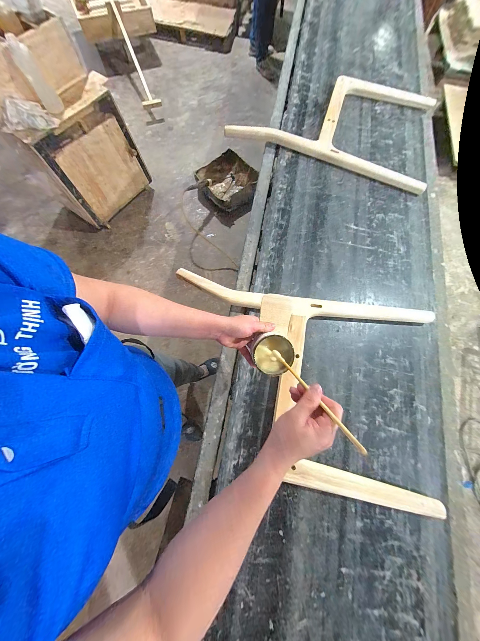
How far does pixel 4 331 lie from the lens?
15.7 centimetres

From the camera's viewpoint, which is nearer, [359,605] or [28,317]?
[28,317]

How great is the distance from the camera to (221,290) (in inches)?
24.42

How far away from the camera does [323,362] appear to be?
60.9 cm

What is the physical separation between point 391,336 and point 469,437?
1.19 meters

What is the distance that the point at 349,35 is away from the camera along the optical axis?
3.432 feet

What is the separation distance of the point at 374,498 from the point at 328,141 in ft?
3.76

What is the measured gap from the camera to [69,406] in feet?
0.57

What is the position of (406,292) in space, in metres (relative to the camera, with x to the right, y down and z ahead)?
(0.547, -0.093, 0.678)

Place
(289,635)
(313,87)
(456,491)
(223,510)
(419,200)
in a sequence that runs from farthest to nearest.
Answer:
(313,87) > (419,200) > (456,491) > (289,635) > (223,510)

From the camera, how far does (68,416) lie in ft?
0.57

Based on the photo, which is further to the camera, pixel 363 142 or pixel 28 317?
pixel 363 142

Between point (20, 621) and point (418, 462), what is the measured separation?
0.75m

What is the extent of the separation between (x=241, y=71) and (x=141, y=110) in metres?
1.01

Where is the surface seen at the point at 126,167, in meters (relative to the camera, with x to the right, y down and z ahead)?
(-0.726, -0.976, 1.321)

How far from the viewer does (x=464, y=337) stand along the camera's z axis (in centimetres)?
133.6

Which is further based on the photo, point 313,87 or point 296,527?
point 313,87

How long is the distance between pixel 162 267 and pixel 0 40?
3.316ft

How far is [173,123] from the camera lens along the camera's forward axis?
1.75 metres

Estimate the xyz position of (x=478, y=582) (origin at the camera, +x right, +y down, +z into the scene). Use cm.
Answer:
(119.3, 130.5, 103.4)

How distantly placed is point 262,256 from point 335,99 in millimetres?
826

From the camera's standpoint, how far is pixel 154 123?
170.4 centimetres

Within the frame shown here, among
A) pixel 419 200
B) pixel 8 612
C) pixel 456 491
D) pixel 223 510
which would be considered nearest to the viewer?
pixel 8 612
